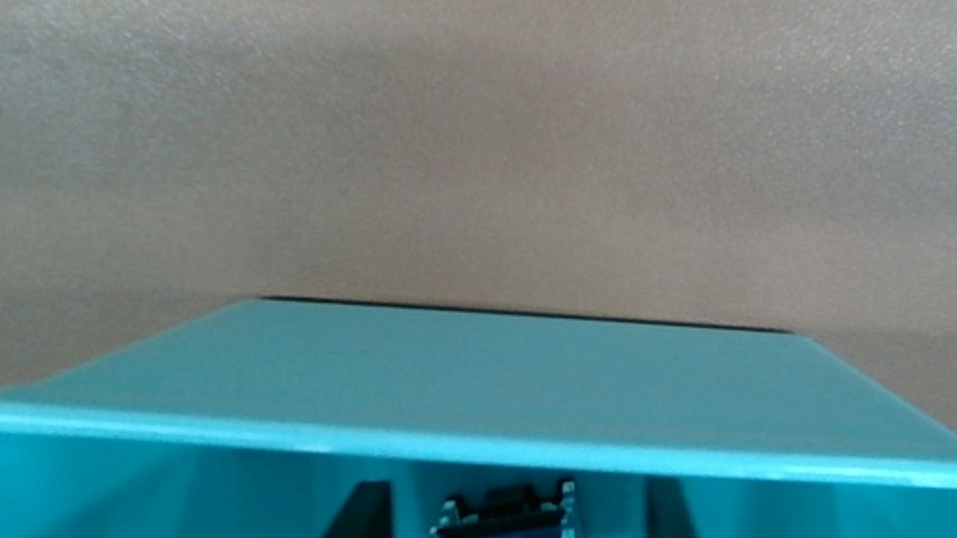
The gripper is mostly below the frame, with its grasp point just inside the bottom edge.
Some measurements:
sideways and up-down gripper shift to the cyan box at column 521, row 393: 0.1 inches right, 1.7 inches up
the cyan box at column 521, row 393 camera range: 4.3 inches
